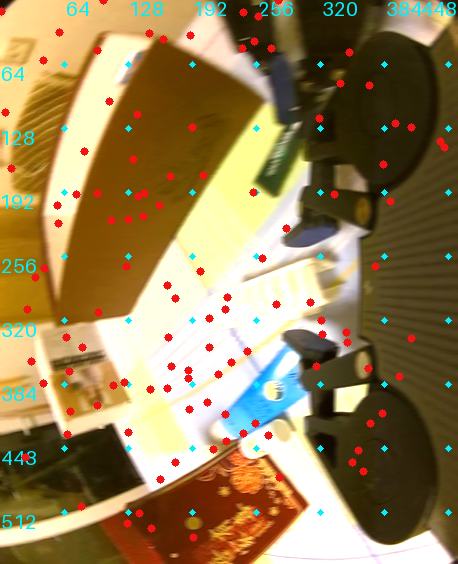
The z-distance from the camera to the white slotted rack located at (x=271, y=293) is 149 mm.
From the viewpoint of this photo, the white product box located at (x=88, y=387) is 394 mm away.
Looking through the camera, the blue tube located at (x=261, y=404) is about 206 mm away.
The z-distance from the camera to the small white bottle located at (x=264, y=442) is 198 mm.
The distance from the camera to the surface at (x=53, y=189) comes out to 372 mm.
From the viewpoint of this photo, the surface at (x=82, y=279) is 260 mm away.
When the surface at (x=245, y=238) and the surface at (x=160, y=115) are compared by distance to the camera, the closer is the surface at (x=160, y=115).
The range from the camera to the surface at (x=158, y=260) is 313 mm.
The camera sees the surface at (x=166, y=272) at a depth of 310 mm.
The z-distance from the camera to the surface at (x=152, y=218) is 249 mm.
